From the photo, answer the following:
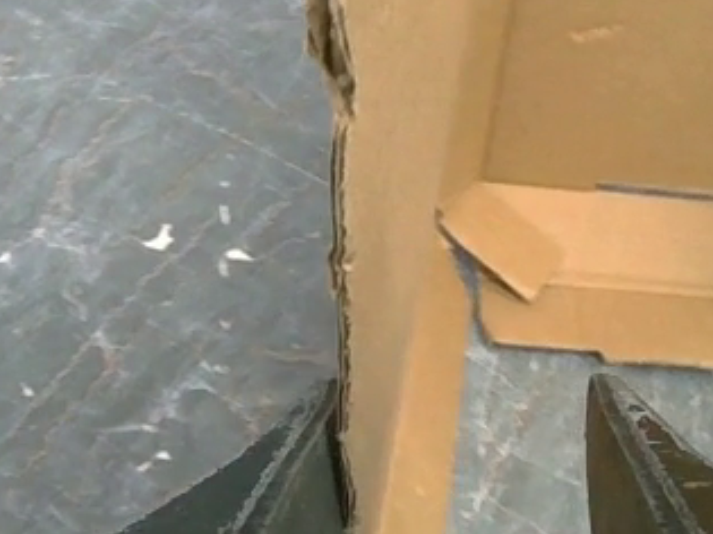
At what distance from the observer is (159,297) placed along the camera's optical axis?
311 mm

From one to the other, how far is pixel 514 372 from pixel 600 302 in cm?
4.1

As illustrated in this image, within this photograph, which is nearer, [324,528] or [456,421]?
[324,528]

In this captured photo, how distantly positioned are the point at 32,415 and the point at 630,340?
18.1 centimetres

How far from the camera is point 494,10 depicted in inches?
10.92

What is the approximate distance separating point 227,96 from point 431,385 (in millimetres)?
138

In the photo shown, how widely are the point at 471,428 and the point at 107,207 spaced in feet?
0.453

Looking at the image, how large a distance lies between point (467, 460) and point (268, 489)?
0.634ft

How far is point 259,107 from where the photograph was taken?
1.188ft

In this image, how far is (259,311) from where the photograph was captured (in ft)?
1.020

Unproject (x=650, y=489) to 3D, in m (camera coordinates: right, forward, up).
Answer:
(0.030, 0.096, -0.023)

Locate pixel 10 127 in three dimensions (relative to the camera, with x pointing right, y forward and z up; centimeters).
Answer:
(-11.5, 34.6, 4.7)

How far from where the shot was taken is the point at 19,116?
1.145ft

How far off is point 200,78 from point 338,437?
0.261 meters

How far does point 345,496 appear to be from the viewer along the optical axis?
0.136 metres

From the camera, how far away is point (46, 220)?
1.063 ft

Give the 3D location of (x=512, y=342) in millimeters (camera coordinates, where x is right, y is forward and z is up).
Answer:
(50, 310, -24)

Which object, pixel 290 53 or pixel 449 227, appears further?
pixel 290 53

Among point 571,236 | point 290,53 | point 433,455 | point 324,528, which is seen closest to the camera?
point 324,528

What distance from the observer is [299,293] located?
0.316 m

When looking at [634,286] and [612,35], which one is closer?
[612,35]

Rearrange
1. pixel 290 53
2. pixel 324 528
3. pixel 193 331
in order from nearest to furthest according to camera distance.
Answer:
pixel 324 528
pixel 193 331
pixel 290 53

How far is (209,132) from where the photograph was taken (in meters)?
0.353
